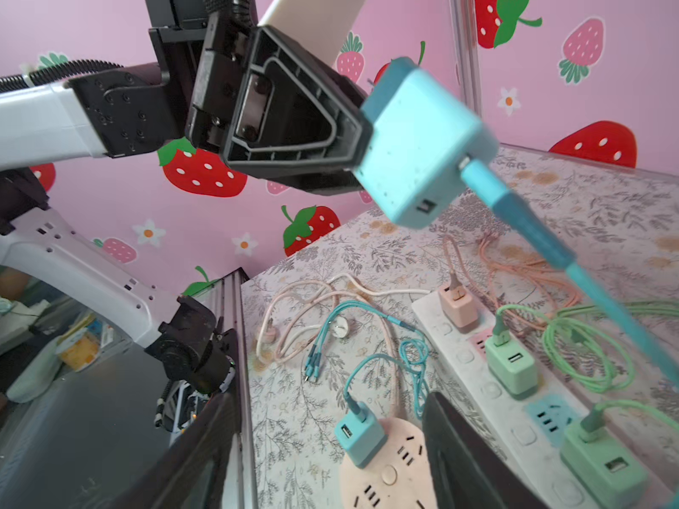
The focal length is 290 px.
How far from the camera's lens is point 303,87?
125mm

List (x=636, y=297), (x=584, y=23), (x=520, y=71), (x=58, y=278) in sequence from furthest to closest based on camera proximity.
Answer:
(x=520, y=71) > (x=584, y=23) > (x=636, y=297) > (x=58, y=278)

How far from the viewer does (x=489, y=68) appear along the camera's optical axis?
2.209 ft

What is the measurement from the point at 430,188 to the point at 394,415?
0.322 meters

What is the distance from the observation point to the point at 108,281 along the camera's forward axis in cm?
34.6

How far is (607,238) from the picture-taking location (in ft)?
1.360

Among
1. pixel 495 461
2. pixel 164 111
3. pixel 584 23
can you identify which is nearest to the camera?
pixel 495 461

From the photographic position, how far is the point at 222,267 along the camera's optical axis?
0.733 meters

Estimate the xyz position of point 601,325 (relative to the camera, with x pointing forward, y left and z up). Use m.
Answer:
(0.337, -0.297, -0.075)

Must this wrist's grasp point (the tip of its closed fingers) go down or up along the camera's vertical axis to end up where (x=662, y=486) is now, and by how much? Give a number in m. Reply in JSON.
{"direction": "down", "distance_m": 0.107}

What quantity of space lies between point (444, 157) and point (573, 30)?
647 millimetres

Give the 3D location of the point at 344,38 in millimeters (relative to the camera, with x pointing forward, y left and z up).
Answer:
(170, -3, 122)

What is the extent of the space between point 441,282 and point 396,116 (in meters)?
0.403

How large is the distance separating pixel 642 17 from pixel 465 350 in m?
0.519

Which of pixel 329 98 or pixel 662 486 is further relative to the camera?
pixel 662 486

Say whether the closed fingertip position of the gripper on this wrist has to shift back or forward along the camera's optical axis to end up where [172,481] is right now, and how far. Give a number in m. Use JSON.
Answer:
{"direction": "back", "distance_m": 0.035}

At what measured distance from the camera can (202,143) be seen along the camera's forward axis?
0.508 ft

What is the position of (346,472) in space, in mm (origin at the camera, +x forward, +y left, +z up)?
(295, -6, -207)

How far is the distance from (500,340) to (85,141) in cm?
39.8

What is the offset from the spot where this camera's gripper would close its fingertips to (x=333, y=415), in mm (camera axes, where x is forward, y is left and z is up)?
(277, 4, -146)

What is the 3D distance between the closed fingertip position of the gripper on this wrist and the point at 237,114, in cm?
13.4

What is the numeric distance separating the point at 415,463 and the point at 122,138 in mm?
374

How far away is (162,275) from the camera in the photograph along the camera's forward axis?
69.2cm

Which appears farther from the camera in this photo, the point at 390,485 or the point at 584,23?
the point at 584,23

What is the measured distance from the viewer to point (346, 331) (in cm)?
44.1

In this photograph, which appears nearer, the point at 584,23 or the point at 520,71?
the point at 584,23

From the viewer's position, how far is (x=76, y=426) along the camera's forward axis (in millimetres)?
521
